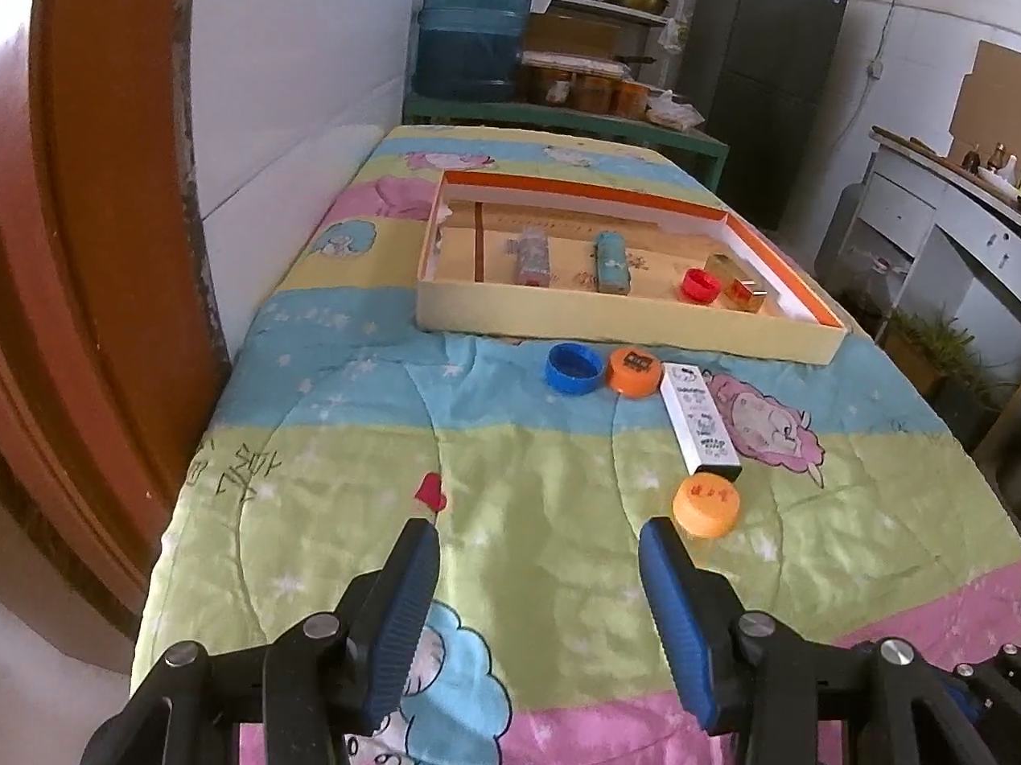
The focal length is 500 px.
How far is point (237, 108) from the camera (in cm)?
19.9
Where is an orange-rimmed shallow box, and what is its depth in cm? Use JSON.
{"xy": [469, 290], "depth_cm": 25.9}
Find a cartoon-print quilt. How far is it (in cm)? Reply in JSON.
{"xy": [541, 748], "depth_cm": 12.6}
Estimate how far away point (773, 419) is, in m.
0.27
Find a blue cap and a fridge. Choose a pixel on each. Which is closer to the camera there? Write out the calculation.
Blue cap: at (572, 371), depth ~ 27.0 cm
Fridge: at (769, 11), depth ~ 146.3 cm
Comparison: 27.0 < 146.3
Answer: blue cap
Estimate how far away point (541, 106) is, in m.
1.04
